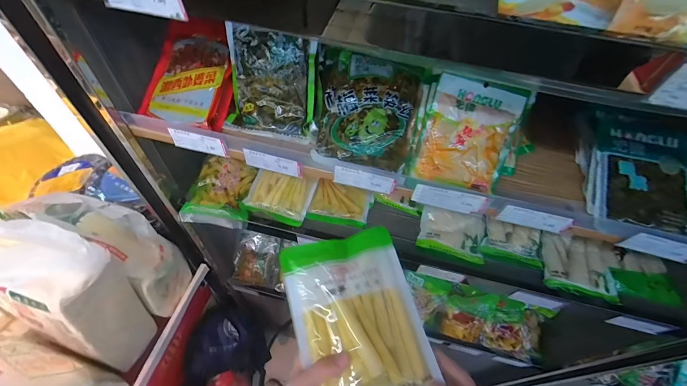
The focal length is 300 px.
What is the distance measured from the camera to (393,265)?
0.38 metres

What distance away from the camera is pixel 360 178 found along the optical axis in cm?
45.6

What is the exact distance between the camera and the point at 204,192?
2.219 ft

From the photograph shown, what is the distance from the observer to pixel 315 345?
334 mm

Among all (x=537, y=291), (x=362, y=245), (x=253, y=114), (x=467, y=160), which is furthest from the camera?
(x=537, y=291)

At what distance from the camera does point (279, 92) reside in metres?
0.50

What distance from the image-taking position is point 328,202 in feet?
2.33

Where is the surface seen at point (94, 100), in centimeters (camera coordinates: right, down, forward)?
(-37.8, -14.0, 45.4)

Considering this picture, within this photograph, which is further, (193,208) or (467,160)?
(193,208)

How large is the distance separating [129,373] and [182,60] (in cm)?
71.4

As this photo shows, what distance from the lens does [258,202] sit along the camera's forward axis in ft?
2.22

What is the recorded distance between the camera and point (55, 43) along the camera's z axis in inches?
15.09

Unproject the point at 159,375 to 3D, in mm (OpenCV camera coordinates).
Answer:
(-498, 492, 807)

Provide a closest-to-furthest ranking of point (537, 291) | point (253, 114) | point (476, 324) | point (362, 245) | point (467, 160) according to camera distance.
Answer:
1. point (362, 245)
2. point (467, 160)
3. point (253, 114)
4. point (537, 291)
5. point (476, 324)

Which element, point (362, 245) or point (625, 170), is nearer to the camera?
point (362, 245)

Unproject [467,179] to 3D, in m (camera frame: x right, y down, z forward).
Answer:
(0.181, -0.020, 0.437)

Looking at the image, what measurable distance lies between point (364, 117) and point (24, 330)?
97.4 centimetres

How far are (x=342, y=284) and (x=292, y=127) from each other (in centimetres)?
28.1

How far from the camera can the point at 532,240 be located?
64.1 centimetres

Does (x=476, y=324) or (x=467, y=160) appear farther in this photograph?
(x=476, y=324)

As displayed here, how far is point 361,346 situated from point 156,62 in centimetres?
56.8

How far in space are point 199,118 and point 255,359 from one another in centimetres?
89.1

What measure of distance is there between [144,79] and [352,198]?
0.46 m
